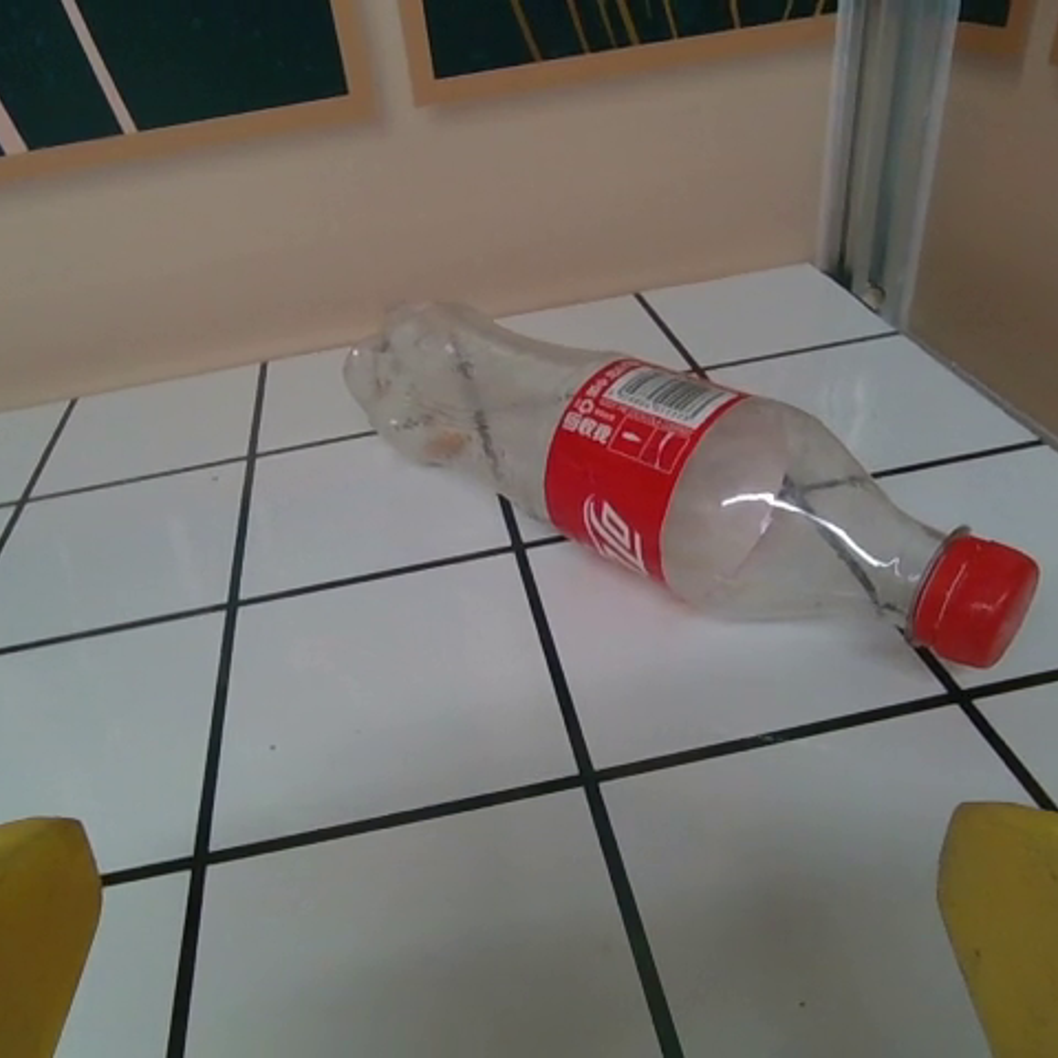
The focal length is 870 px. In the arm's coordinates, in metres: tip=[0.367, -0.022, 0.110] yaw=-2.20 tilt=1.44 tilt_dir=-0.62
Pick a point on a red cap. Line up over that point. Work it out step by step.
Red cap: pixel (981, 583)
Going straight down, the gripper lands: below the image
Error right in the image: about 0.105 m
Error up in the image: about 0.104 m
Image right, in the arm's axes = (cos(yaw), sin(yaw)) = (cos(-2.20), sin(-2.20)) = (-0.589, -0.808)
Image up, in the arm's axes = (-sin(yaw), cos(yaw)) = (0.808, -0.589)
Move = error right * image right + error up * image up = 0.105 * (-0.589, -0.808) + 0.104 * (0.808, -0.589) = (0.022, -0.146) m
New position = tip + move = (0.367, -0.022) + (0.022, -0.146) = (0.389, -0.168) m
Length of the move = sqrt(0.022^2 + (-0.146)^2) = 0.148 m
Lined up before the move (within 0.02 m)? 0.148 >= 0.02, so no
